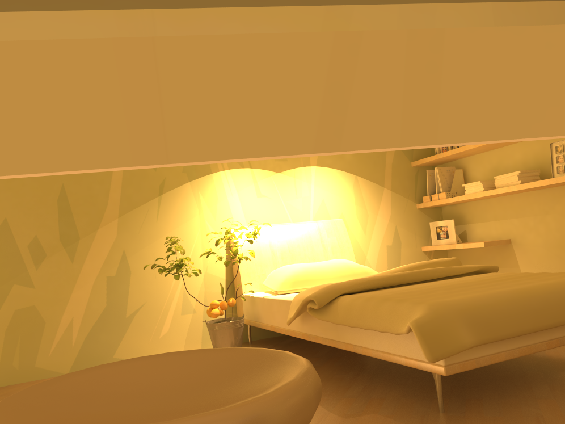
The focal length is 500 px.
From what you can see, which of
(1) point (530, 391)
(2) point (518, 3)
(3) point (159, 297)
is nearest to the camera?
(2) point (518, 3)

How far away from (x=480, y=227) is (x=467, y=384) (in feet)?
8.11

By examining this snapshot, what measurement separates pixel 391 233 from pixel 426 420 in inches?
111

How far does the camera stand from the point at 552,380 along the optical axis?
2.16 meters

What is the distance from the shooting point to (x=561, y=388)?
6.72 feet

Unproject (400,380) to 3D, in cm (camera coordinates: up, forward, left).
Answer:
(-81, 240, -57)

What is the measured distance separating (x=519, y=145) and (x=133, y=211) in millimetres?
3044

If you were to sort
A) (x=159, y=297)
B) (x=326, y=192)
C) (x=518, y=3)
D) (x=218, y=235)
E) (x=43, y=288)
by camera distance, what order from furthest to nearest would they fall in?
(x=326, y=192)
(x=218, y=235)
(x=159, y=297)
(x=43, y=288)
(x=518, y=3)

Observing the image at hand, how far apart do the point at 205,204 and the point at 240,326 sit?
1047 mm

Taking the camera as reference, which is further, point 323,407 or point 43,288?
point 43,288

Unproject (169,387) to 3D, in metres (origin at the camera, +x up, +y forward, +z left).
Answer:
(-0.21, 0.60, 0.13)

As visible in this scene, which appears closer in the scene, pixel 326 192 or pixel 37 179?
pixel 37 179

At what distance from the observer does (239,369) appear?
0.61 metres

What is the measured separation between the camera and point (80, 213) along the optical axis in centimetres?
351

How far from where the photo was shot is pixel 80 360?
3.40m

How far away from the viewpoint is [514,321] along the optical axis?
1.89 metres

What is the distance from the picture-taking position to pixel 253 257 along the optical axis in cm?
383

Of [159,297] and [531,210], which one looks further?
[531,210]

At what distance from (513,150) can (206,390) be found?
408cm

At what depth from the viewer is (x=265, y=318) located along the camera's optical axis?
10.8 ft

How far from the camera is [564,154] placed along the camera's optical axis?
3.51 m

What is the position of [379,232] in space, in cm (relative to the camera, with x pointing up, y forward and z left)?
(-18, 453, -88)

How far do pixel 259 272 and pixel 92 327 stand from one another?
123 cm
